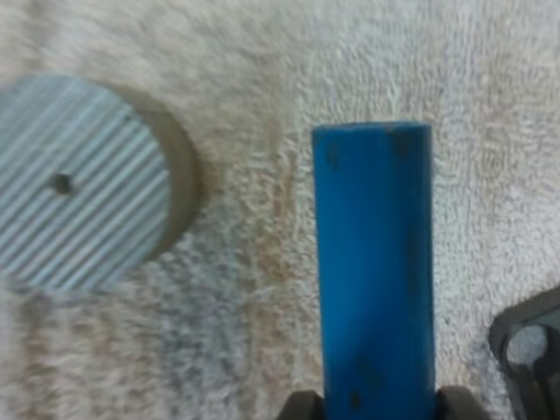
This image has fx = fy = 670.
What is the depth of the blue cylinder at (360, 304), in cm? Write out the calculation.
Real size ≈ 1.4 cm
Opposite edges: (321, 305), (432, 304)
Apparent size = √((432 − 321)² + (305 − 304)²) = 111 px
Distance from the camera = focal length × real size / apparent size = 670 × 1.4 / 111 = 8.5 cm
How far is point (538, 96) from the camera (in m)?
0.175
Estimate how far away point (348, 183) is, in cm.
8.0
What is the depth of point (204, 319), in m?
0.187
